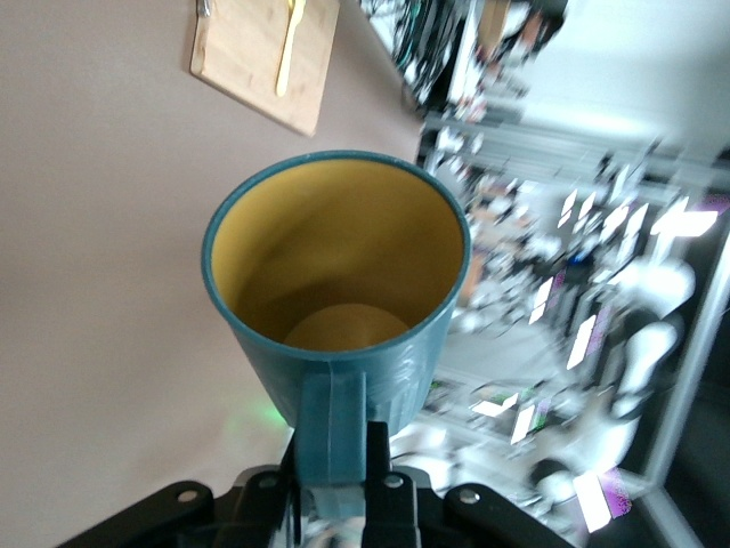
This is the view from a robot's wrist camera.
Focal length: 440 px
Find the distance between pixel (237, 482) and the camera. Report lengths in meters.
0.127 meters
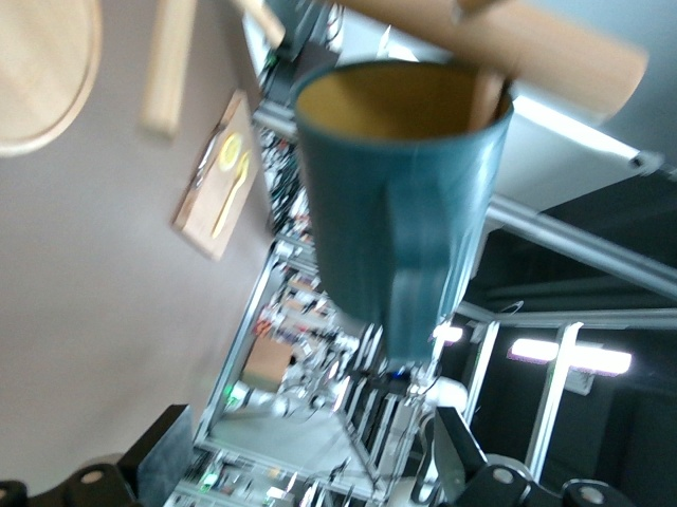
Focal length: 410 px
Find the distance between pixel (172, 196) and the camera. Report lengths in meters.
0.570 meters
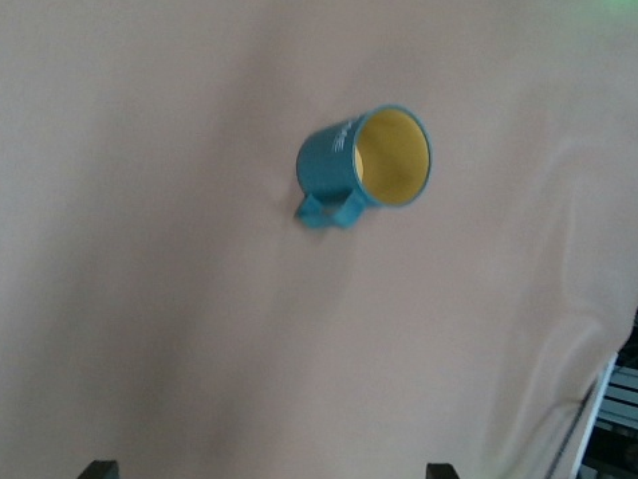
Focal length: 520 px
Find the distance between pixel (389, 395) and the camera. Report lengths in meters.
0.546 meters
